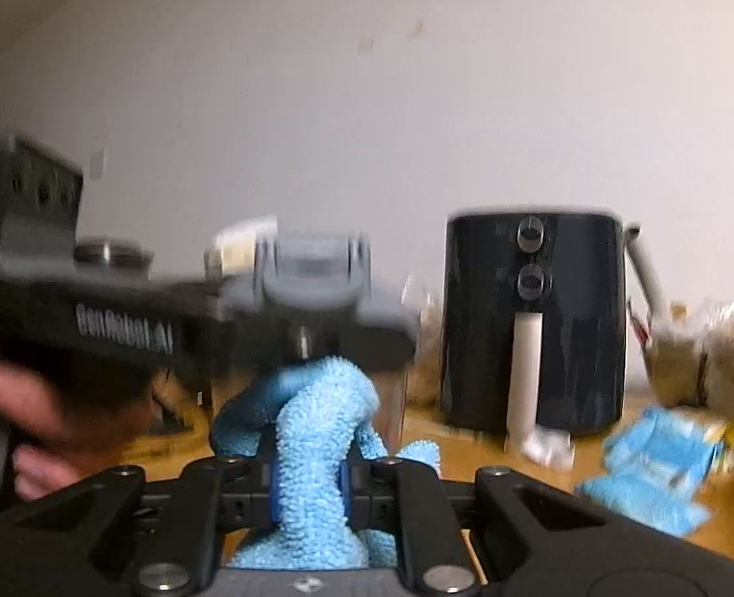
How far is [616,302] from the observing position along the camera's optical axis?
0.579 m

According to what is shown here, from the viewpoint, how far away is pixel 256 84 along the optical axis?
128.9 centimetres

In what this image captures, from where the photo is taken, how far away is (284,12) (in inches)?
49.35

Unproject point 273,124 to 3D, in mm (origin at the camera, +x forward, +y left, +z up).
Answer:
(1267, 247, 481)

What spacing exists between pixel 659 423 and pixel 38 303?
57.8cm

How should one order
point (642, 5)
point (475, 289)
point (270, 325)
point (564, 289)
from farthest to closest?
1. point (642, 5)
2. point (475, 289)
3. point (564, 289)
4. point (270, 325)

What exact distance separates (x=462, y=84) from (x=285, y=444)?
44.38 inches

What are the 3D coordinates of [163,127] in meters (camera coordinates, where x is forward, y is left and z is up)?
(1.435, 0.653, 0.573)

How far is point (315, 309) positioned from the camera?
0.161 meters

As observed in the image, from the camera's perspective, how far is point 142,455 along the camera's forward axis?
481mm

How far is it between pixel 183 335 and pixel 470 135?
1.057 metres

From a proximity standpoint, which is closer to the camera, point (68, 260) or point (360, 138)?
point (68, 260)

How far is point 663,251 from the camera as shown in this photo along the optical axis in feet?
2.947

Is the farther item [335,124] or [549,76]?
[335,124]

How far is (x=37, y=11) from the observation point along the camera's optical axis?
177.1 cm

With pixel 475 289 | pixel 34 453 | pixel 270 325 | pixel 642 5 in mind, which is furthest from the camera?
pixel 642 5

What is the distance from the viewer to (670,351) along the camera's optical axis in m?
0.631

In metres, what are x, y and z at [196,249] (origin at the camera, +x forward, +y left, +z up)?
(1.370, 0.498, 0.147)

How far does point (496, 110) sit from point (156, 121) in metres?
1.091

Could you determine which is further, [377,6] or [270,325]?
[377,6]

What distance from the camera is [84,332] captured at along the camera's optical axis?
125 mm

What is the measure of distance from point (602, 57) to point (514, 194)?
0.407 metres

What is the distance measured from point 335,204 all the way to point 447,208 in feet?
0.928
